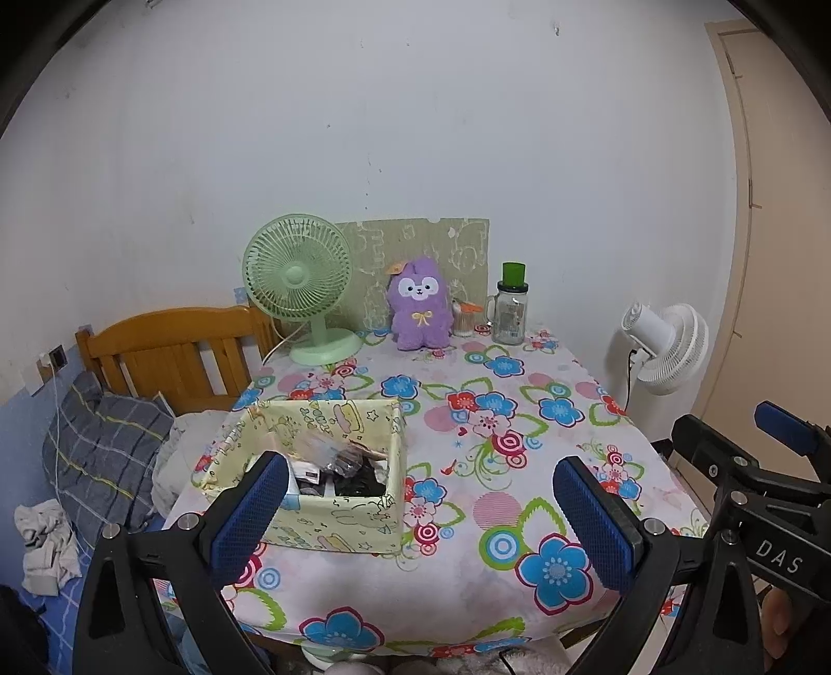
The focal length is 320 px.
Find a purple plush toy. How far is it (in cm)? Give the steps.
Pixel: (418, 305)
Edge pixels: (391, 308), (448, 300)
Apparent size = √((448 − 391)² + (308 − 300)²) = 58 px
Real size ≈ 13.3 cm
Depth = focal length × real size / apparent size = 320 × 13.3 / 58 = 73.4 cm
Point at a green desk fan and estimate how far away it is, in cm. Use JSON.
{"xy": [302, 291], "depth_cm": 55.5}
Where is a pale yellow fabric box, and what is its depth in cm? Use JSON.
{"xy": [333, 468], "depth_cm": 29.6}
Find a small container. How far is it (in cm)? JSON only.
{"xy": [464, 318], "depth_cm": 75.4}
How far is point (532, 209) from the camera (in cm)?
71.8
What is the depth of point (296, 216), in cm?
49.9
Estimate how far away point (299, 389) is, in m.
0.585
